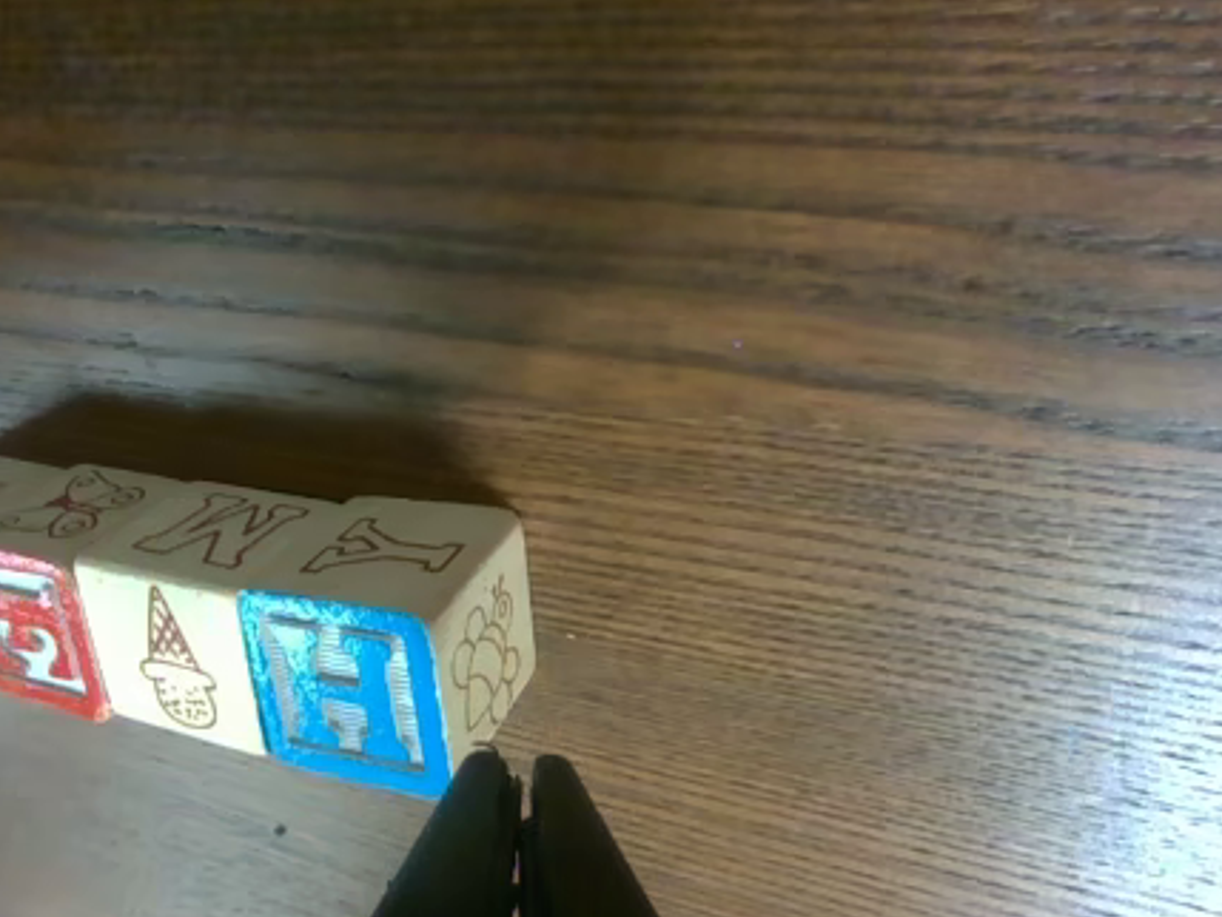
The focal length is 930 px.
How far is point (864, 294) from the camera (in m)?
0.109
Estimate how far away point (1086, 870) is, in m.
0.126
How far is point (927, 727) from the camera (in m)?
0.127
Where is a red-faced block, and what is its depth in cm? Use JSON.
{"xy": [4, 562], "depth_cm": 14.3}
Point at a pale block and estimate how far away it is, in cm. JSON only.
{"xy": [163, 576], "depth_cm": 13.1}
